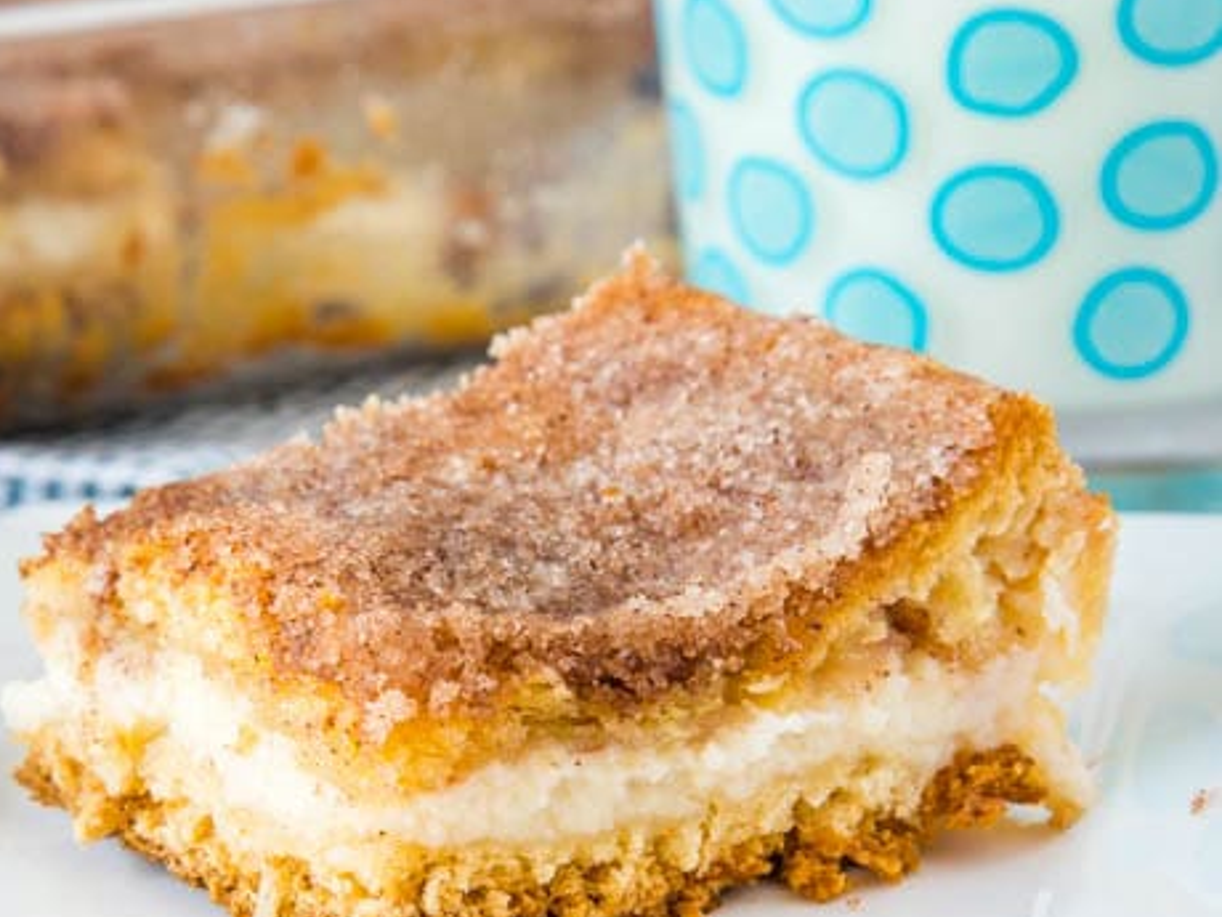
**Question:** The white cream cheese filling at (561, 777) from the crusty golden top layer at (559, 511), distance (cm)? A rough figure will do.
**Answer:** 3 cm

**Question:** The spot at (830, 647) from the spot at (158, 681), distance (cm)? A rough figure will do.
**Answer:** 6 cm

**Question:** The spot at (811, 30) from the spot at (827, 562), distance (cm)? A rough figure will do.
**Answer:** 11 cm

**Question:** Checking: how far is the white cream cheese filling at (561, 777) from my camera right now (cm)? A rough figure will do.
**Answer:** 34 cm

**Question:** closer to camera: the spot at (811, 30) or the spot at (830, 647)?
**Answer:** the spot at (830, 647)

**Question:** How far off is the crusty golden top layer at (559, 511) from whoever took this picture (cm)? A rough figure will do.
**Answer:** 36 cm

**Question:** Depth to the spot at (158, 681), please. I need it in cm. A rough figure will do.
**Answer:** 36 cm

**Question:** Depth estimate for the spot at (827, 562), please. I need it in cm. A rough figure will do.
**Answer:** 35 cm

